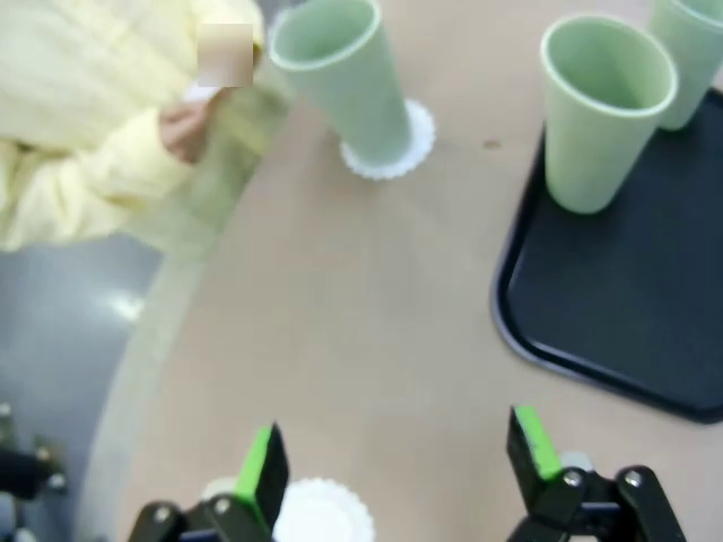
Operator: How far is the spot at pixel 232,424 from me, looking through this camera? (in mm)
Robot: Its depth is about 379 mm.
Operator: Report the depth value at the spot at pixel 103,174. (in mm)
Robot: Somewhere near 398 mm.
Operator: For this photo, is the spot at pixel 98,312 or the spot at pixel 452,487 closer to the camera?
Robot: The spot at pixel 452,487 is closer.
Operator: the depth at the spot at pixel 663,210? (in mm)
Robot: It's about 306 mm away.
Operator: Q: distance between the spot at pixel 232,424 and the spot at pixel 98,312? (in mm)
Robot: Just about 1576 mm.
